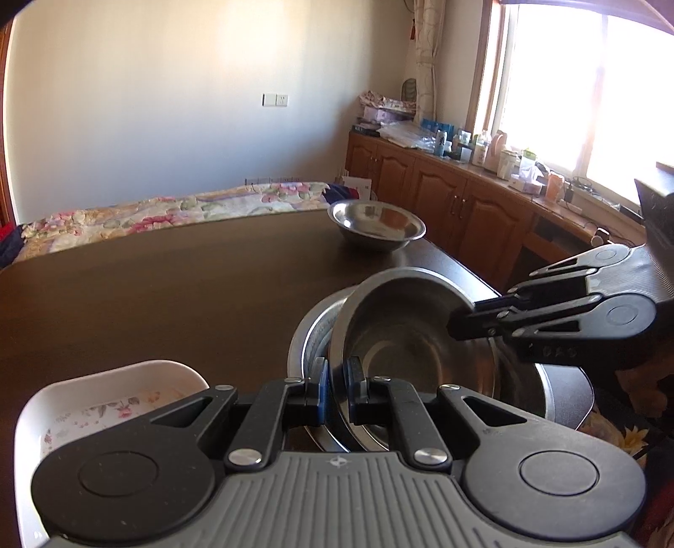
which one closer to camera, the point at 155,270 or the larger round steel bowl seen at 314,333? Looks like the larger round steel bowl seen at 314,333.
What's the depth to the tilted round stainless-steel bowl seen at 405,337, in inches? Around 7.8 in.
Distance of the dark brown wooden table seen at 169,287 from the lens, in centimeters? It's roughly 27.9 cm from the lens.
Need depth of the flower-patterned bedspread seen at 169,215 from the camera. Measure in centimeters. It's 100.7 cm away.
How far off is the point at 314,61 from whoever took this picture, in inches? 63.8 in, roughly.
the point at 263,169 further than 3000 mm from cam No
